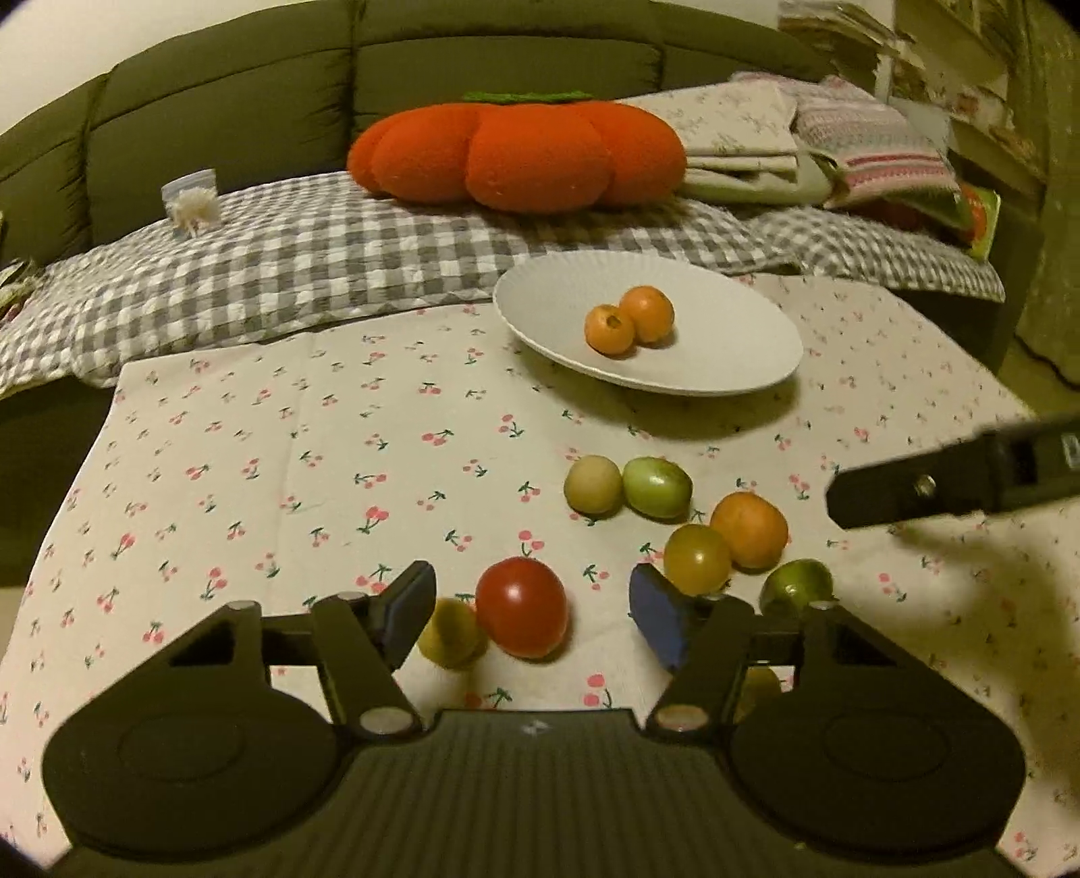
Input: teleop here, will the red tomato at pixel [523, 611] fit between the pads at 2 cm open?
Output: No.
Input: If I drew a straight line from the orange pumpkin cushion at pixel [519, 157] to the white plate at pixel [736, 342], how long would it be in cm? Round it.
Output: 23 cm.
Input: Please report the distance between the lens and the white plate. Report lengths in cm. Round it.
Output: 34 cm.
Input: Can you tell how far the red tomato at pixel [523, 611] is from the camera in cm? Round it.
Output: 17 cm.
